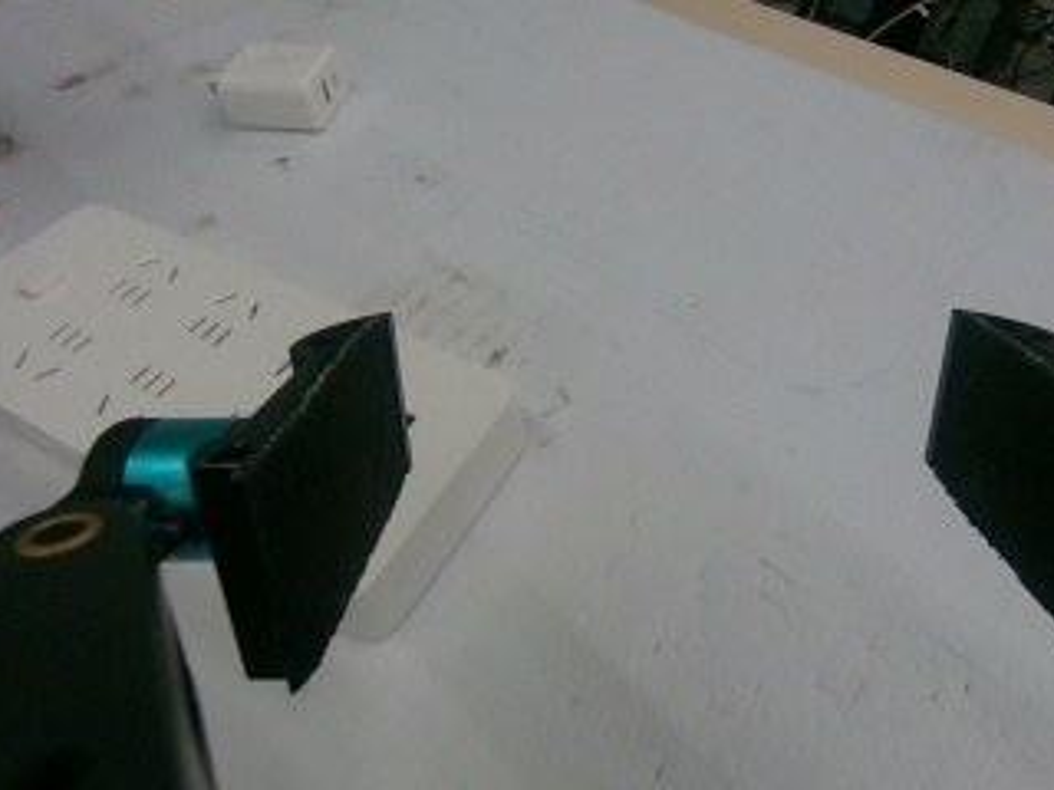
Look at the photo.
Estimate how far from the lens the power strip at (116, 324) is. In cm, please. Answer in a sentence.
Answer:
The camera is separated from the power strip at (116, 324) by 25.3 centimeters.
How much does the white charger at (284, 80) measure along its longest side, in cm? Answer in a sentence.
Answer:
The real-world length of the white charger at (284, 80) comes to approximately 6.6 centimeters.
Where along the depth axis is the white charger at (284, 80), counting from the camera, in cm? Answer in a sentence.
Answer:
Measured from the camera, the white charger at (284, 80) is 35.7 centimeters away.
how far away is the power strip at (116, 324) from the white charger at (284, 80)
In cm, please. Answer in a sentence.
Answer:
distance from the white charger at (284, 80) to the power strip at (116, 324) is roughly 16.9 centimeters
